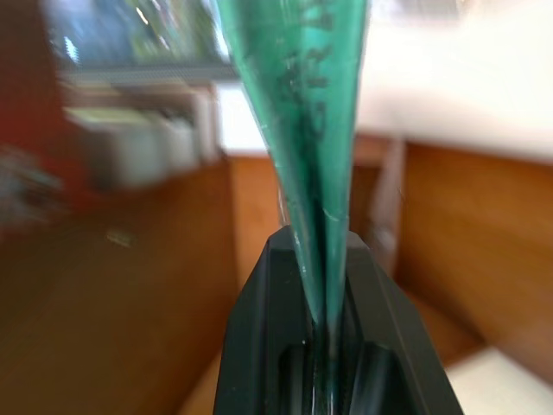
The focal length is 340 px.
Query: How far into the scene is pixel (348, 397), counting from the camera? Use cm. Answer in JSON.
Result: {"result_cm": 6}
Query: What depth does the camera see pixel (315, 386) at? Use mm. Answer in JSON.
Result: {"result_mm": 66}
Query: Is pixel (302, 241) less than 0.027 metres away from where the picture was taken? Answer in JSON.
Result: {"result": false}
